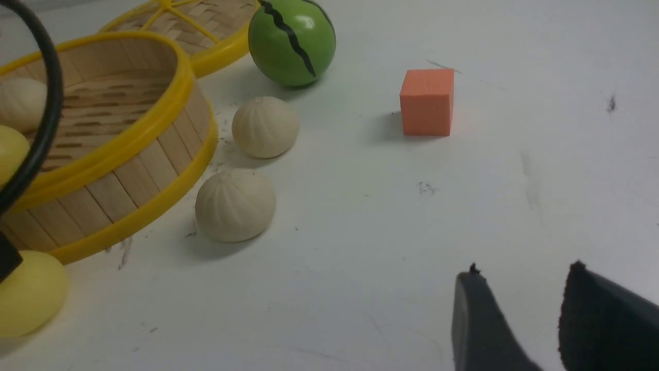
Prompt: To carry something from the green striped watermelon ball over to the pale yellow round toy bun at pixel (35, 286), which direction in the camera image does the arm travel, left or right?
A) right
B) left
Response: B

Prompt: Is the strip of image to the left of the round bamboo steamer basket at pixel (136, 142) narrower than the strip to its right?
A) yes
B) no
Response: A

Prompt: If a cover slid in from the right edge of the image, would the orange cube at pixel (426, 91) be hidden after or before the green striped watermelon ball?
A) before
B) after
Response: A

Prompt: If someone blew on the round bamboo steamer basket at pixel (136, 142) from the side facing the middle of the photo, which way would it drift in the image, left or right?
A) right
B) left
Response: B

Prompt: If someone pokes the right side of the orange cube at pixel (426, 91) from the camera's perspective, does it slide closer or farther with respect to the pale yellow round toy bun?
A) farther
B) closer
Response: B

